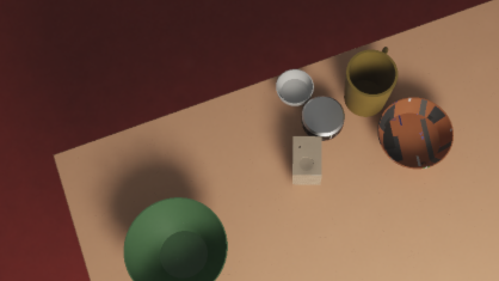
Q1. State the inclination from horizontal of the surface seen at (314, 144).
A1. 0°

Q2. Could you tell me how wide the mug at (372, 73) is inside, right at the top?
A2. 8.7cm

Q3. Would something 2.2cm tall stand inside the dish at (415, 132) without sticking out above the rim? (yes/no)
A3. Yes

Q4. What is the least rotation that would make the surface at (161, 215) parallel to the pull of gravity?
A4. 30°

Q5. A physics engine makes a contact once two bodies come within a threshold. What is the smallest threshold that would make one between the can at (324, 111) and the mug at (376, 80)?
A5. 1.5cm

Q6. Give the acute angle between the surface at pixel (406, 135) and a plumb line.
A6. 90°

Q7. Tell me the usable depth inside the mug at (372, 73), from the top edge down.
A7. 10.6cm

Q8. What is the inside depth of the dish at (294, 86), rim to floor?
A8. 2.2cm

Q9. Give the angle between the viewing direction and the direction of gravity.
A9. 21°

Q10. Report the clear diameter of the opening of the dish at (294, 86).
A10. 7.2cm

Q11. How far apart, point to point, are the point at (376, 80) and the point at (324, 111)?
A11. 13.5cm

